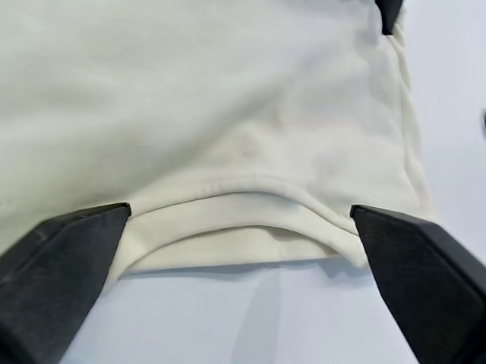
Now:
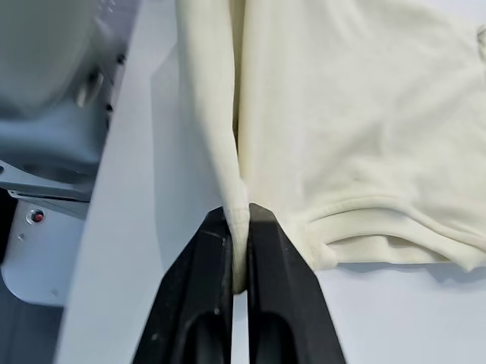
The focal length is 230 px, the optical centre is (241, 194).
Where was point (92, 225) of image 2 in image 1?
out of view
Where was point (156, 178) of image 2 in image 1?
out of view
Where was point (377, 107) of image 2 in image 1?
[175, 45]
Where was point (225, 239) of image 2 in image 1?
on the gripper
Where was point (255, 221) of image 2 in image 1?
on the gripper
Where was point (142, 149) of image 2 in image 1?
out of view
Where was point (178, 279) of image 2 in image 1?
on the gripper
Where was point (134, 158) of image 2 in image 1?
out of view
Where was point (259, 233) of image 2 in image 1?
on the gripper
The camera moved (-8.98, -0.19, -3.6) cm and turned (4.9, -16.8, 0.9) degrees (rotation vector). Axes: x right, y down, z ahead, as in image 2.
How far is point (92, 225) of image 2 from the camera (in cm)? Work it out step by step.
Same point in image 1: out of view, so can't triangulate
Estimated depth ≈ 12.0 cm
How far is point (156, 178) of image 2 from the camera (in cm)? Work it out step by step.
Same point in image 1: out of view, so can't triangulate
Estimated depth ≈ 12.7 cm
